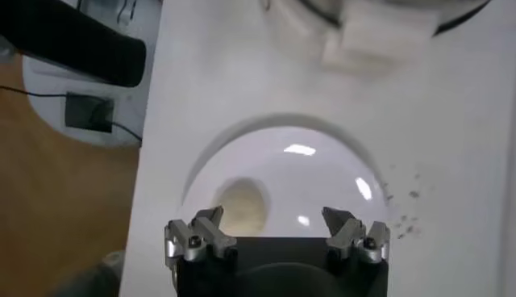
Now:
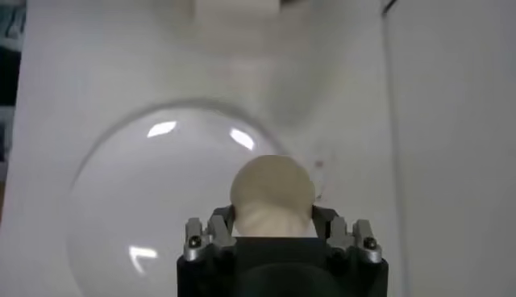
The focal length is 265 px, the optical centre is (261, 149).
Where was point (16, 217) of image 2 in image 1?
[143, 207]
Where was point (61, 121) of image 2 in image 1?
[180, 127]
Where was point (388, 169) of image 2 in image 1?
[496, 212]
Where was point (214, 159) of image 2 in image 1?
[311, 178]
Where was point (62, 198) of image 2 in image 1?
[177, 196]
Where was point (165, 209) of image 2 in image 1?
[261, 219]
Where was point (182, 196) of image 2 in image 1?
[278, 209]
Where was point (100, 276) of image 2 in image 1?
hidden
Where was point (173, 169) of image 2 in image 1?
[272, 184]
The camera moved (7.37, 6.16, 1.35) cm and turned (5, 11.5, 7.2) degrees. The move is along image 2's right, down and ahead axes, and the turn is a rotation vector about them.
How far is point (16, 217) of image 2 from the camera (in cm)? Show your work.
Same point in image 1: (143, 207)
Lens distortion: small
Corrected for the turn = (143, 207) rotated by (-5, -11.5, -7.2) degrees = (79, 261)
Parallax in x = 79 − 16 = 63 px
Pixels from centre = 79 − 261 = -182 px
Depth = (focal length × move right − pixels from centre × move ahead) / parallax = (265 × 7.37 − (-182) × 1.35) / 63 = (1953.05 − (-245.7)) / 63 = 2198.75 / 63 = 34.9 cm
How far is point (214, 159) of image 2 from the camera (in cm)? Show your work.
Same point in image 1: (311, 178)
Lens distortion: small
Corrected for the turn = (311, 178) rotated by (-5, -11.5, -7.2) degrees = (262, 198)
Parallax in x = 262 − 214 = 48 px
Pixels from centre = 262 − 261 = 1 px
Depth = (focal length × move right − pixels from centre × move ahead) / parallax = (265 × 7.37 − 1 × 1.35) / 48 = (1953.05 − 1.35) / 48 = 1951.7 / 48 = 40.7 cm
